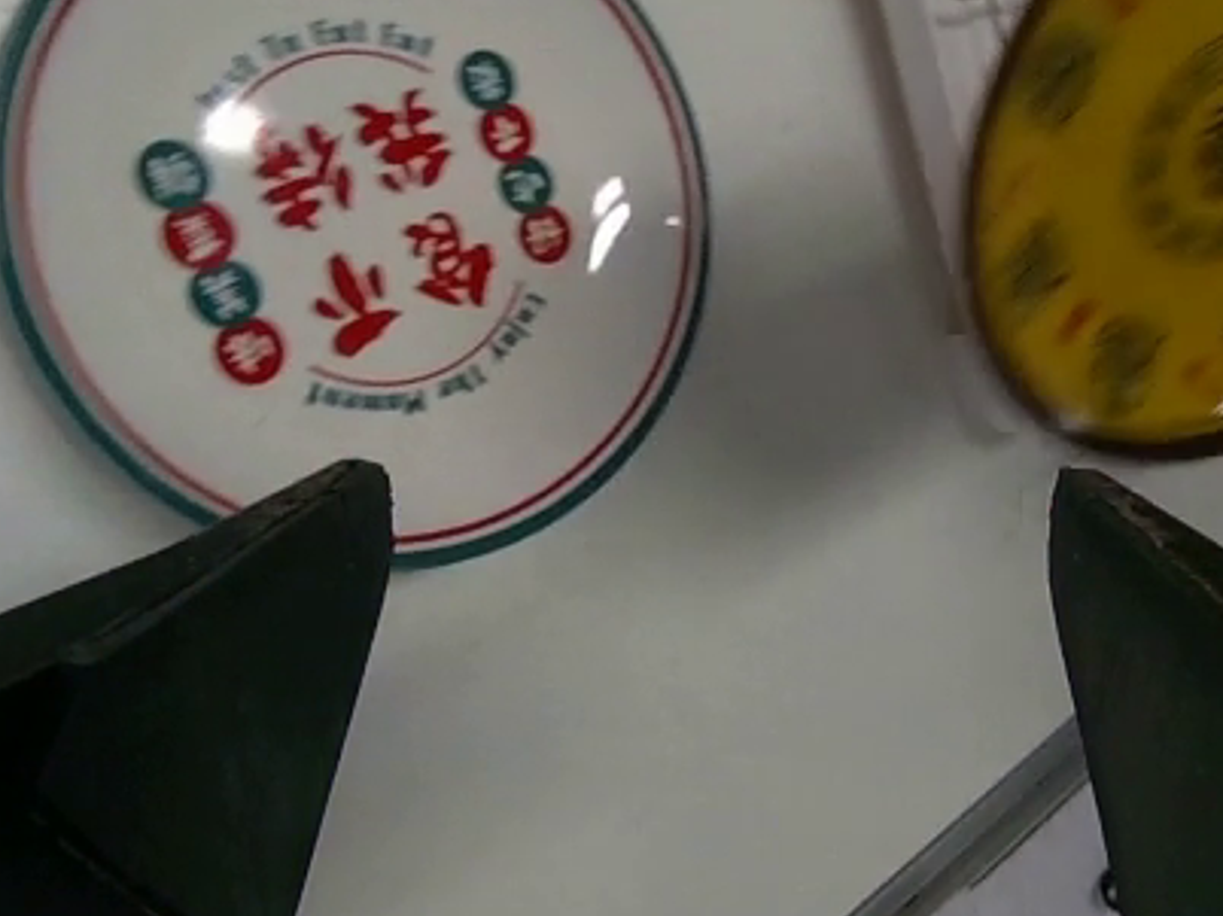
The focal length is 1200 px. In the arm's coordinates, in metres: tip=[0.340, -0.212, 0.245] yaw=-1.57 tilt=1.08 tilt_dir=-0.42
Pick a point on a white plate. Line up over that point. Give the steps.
White plate: pixel (348, 165)
Spot straight below the gripper: (262, 453)
Error right in the image ≈ 0.022 m
Error up in the image ≈ 0.080 m
Image right, in the arm's axes = (cos(yaw), sin(yaw)) = (cos(-1.57), sin(-1.57)) = (0.001, -1.000)
Image up, in the arm's axes = (-sin(yaw), cos(yaw)) = (1.000, 0.001)
Move = error right × image right + error up × image up = 0.022 × (0.001, -1.000) + 0.080 × (1.000, 0.001) = (0.080, -0.022) m
Target = tip + move = (0.340, -0.212) + (0.080, -0.022) = (0.420, -0.234) m
Length of the move = √(0.080² + (-0.022)²) = 0.083 m
Lined up before the move (within 0.02 m)? 0.083 ≥ 0.02, so no
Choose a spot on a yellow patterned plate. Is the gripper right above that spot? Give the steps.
Yellow patterned plate: pixel (1221, 217)
Spot straight below the gripper: (262, 453)
Error right in the image ≈ 0.161 m
Error up in the image ≈ 0.057 m
Image right, in the arm's axes = (cos(yaw), sin(yaw)) = (cos(-1.57), sin(-1.57)) = (0.001, -1.000)
Image up, in the arm's axes = (-sin(yaw), cos(yaw)) = (1.000, 0.001)
Move = error right × image right + error up × image up = 0.161 × (0.001, -1.000) + 0.057 × (1.000, 0.001) = (0.057, -0.161) m
Target = tip + move = (0.340, -0.212) + (0.057, -0.161) = (0.397, -0.373) m
Length of the move = √(0.057² + (-0.161)²) = 0.171 m
Lined up (within 0.02 m)? 0.171 ≥ 0.02, so no
